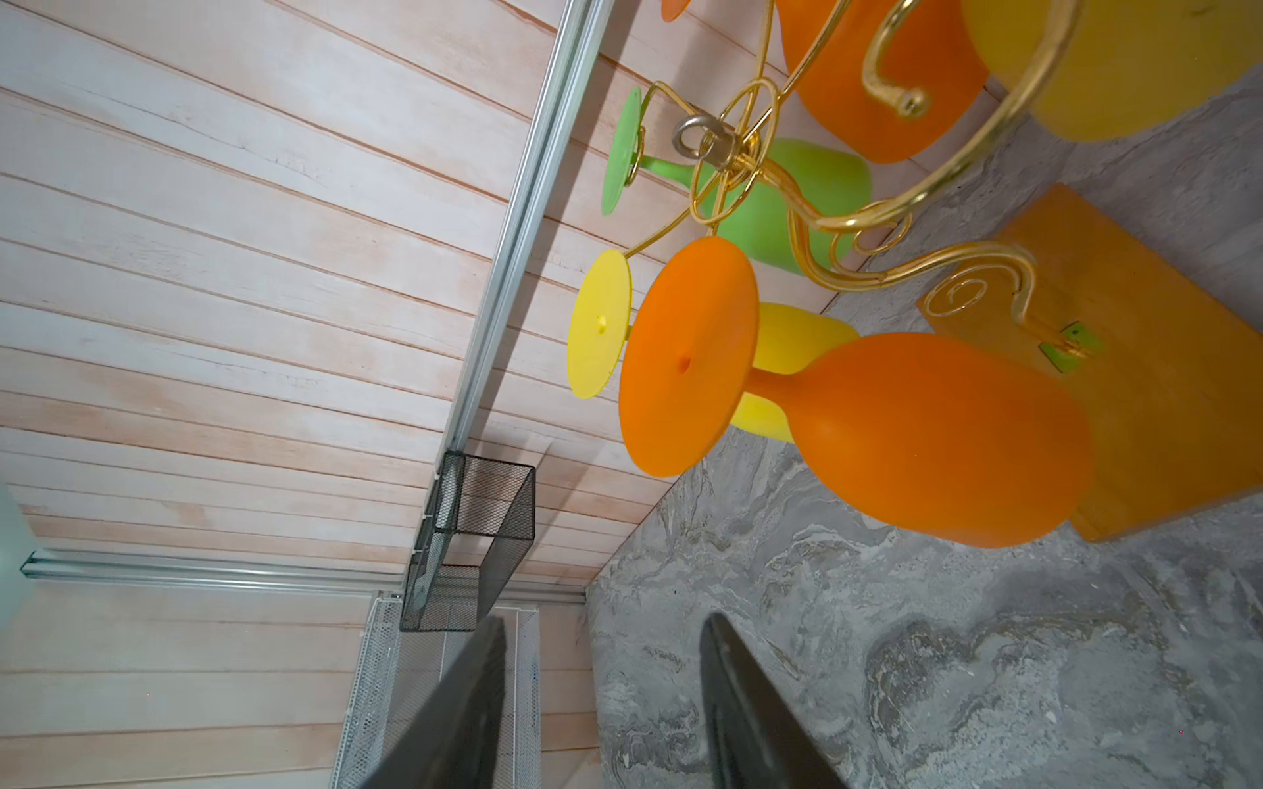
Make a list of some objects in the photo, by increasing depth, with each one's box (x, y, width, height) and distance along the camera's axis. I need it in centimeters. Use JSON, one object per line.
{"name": "orange plastic wine glass", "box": [619, 237, 140, 240], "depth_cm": 14.6}
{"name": "orange plastic wine glass", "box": [747, 333, 345, 215], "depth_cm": 15.2}
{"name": "black wire mesh basket", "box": [400, 452, 135, 180], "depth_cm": 77.6}

